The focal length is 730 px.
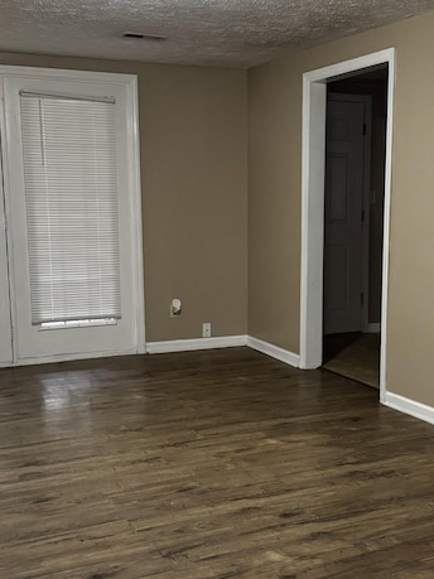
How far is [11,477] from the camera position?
11.3 ft

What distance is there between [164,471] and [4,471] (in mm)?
779

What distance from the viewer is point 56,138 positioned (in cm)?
562

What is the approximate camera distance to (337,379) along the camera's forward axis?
17.2 ft

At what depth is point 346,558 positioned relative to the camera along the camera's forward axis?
103 inches

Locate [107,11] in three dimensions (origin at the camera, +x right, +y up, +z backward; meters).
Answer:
(-0.62, 1.57, -4.18)

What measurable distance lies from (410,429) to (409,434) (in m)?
0.09

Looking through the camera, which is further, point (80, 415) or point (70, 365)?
point (70, 365)

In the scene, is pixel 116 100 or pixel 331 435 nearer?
pixel 331 435

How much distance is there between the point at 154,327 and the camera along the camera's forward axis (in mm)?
6084

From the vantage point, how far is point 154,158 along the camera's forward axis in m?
5.93

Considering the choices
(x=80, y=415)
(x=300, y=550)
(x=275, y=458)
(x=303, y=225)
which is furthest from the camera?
(x=303, y=225)

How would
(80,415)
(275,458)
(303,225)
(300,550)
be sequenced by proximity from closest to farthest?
(300,550) → (275,458) → (80,415) → (303,225)

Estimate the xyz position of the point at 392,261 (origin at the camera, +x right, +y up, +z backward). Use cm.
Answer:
(110, 17, -450)

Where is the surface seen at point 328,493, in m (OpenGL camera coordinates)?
(0.50, -0.91, -3.20)

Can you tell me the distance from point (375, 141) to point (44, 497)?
4.73 meters

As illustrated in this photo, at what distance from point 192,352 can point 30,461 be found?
2614 millimetres

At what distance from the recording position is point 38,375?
17.7ft

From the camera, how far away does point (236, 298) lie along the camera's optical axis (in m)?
6.34

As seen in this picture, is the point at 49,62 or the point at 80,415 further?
the point at 49,62

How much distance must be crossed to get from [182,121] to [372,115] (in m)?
1.84

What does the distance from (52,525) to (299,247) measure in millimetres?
3155

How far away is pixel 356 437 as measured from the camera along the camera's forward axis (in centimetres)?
396
